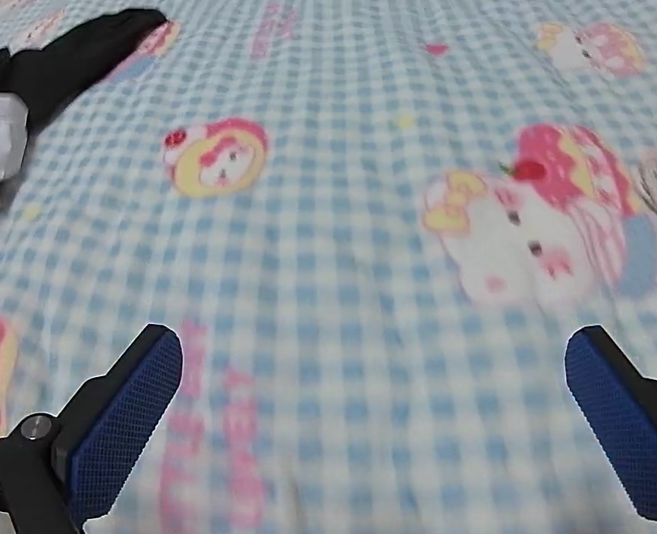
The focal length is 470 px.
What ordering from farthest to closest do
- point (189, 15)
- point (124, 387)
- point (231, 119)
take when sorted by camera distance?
1. point (189, 15)
2. point (231, 119)
3. point (124, 387)

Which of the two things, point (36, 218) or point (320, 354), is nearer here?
point (320, 354)

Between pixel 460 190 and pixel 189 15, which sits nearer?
pixel 460 190

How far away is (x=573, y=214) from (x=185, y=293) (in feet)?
1.030

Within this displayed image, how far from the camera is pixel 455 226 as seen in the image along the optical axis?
0.357m

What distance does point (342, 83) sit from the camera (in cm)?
49.5

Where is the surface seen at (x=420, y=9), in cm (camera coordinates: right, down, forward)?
(13.4, -37.9, 60.5)

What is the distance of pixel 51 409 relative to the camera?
0.286 meters

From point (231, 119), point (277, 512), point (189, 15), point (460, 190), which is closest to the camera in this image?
point (277, 512)

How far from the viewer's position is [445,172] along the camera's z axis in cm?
39.2

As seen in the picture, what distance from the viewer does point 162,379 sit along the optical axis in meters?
0.102

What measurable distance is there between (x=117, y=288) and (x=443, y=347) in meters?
0.250

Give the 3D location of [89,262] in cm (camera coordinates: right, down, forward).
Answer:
(-20.5, 0.2, 36.2)

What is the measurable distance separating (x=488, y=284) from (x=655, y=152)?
0.260m

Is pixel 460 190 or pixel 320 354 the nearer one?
pixel 320 354

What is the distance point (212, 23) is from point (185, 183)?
0.379 metres

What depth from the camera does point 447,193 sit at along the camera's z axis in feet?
1.237

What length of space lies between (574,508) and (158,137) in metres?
0.494

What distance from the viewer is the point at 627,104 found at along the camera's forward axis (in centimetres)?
43.2

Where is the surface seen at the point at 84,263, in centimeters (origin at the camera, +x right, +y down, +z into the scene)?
(-20.8, 0.4, 36.0)

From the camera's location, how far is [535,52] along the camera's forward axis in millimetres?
506

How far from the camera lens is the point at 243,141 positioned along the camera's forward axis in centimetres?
44.3

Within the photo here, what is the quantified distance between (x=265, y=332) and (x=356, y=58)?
1.230 feet
